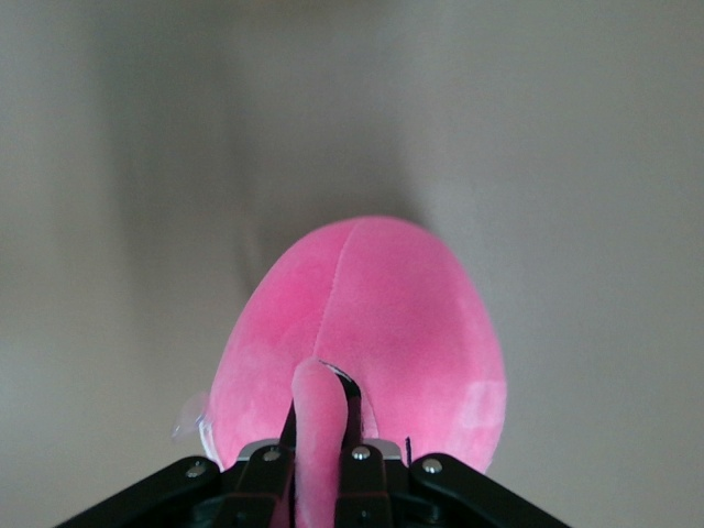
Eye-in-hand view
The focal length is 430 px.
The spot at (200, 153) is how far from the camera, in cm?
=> ~36.7cm.
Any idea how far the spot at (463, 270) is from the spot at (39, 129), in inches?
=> ~15.6in.
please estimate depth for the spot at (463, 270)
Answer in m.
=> ~0.344m.
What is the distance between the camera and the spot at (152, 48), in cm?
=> ~36.8cm.
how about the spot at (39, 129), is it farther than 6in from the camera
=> Yes.
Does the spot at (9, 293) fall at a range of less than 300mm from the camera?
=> No.
